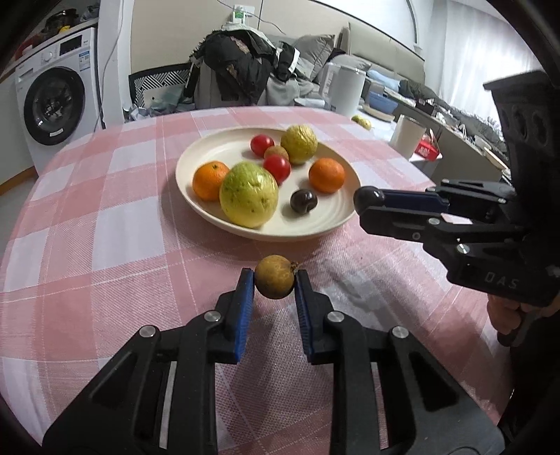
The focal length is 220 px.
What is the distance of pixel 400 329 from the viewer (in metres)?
0.062

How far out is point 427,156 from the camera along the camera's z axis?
661 millimetres

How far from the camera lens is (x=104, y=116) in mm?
847

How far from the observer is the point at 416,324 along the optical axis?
0.135 m

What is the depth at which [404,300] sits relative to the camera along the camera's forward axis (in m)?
0.151

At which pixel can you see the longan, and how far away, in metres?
[275, 281], 0.110 metres

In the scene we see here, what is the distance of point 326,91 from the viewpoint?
2.459 feet

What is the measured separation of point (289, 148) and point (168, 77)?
5.411 feet

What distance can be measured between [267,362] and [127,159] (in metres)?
0.285

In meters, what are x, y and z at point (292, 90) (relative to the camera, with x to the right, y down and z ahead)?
(0.112, -0.738, 1.076)

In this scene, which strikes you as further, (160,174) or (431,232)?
(160,174)

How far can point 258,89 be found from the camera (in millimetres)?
976

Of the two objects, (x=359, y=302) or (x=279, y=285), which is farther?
(x=359, y=302)

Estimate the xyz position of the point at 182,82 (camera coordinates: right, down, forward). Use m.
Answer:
(-0.713, -1.078, 1.331)

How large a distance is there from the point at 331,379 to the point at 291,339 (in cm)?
4.0

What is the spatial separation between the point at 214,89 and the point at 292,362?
3.753ft

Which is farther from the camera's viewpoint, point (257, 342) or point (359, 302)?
point (359, 302)

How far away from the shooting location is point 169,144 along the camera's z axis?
0.892 feet
